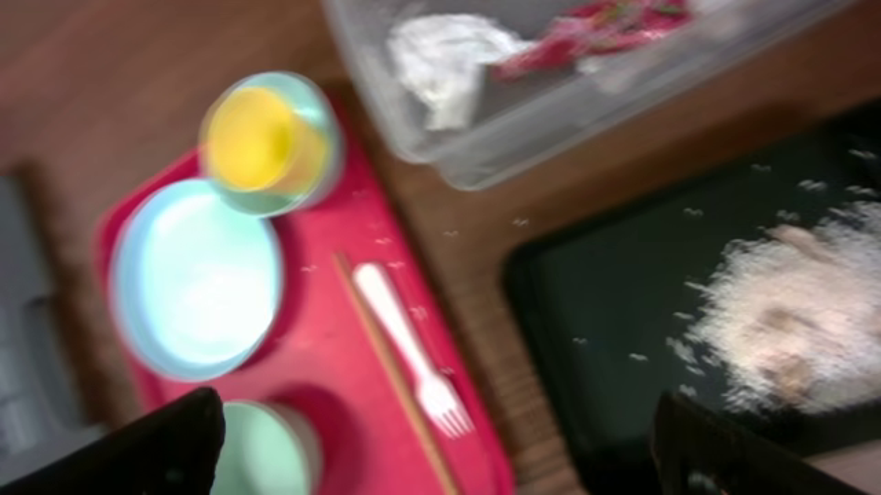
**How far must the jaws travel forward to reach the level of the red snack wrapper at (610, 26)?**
274 millimetres

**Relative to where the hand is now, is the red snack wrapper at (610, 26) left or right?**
right

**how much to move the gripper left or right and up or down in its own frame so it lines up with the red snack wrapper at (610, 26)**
119 millimetres to the right, 82 millimetres up

